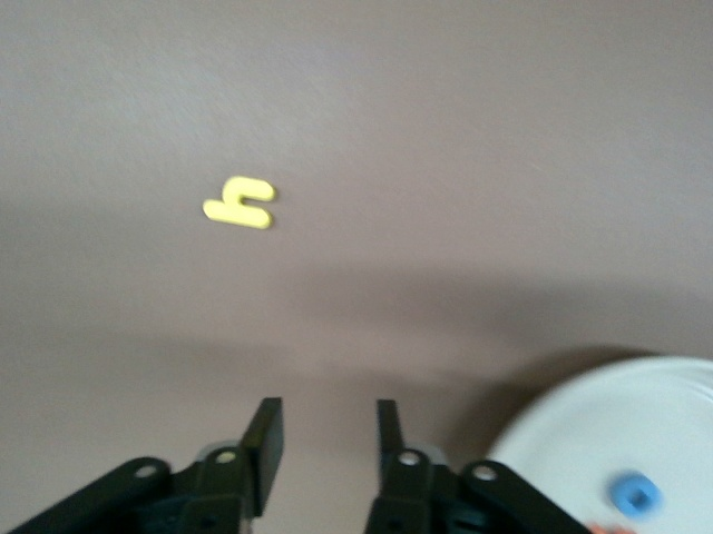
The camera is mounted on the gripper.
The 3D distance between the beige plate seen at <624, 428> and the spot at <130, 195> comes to 30.3cm.
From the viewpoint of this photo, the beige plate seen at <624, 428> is 24.1cm away.
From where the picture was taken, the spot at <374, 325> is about 24.1cm away.
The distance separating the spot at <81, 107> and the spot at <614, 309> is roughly 30.7cm.
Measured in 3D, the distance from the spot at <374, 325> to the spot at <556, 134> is 14.0cm.
